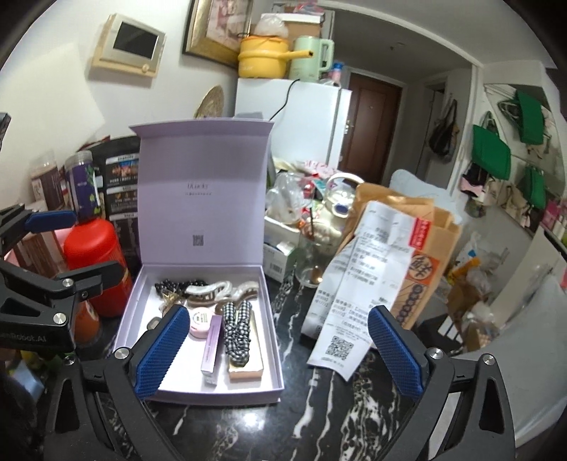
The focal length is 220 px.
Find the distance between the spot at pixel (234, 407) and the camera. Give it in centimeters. 22.5
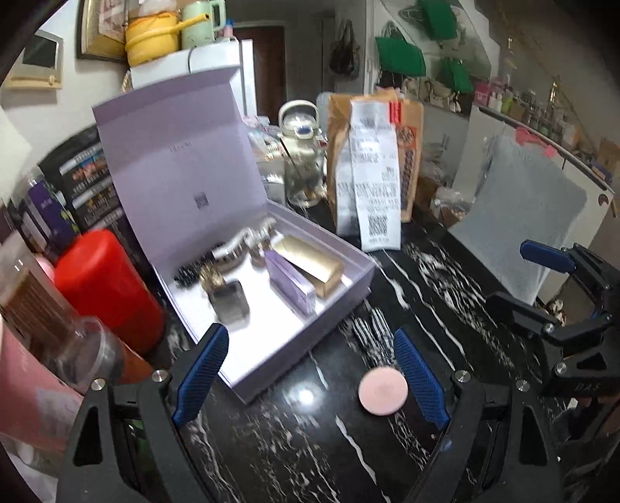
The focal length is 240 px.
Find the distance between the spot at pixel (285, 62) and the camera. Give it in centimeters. 272.5
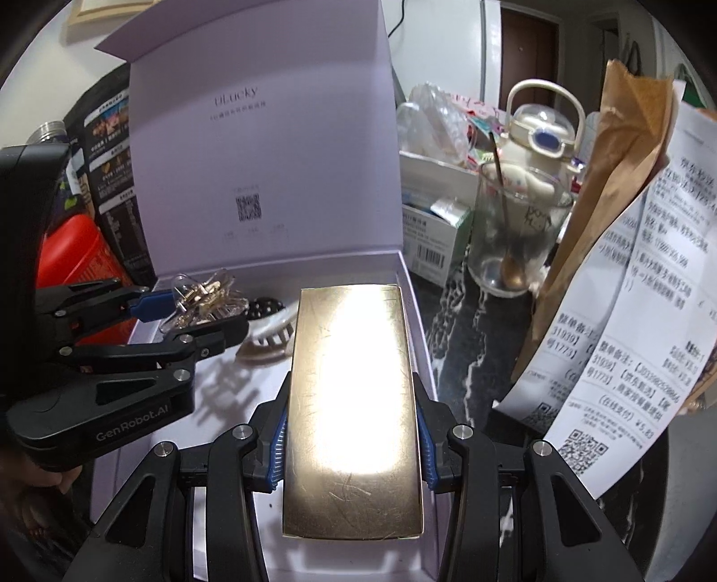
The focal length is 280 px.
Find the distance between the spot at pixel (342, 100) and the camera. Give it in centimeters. 15.0
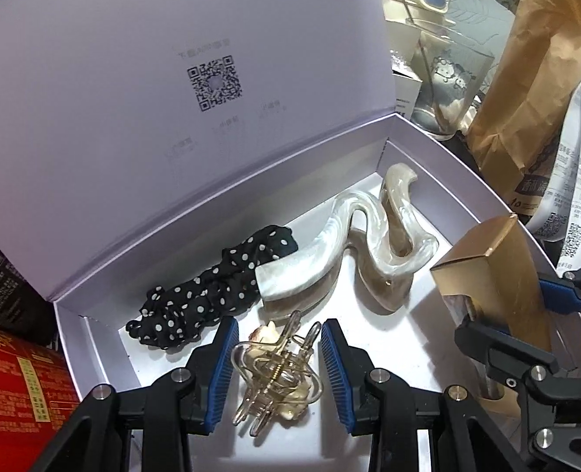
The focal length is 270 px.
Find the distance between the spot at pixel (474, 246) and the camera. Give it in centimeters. 9.3
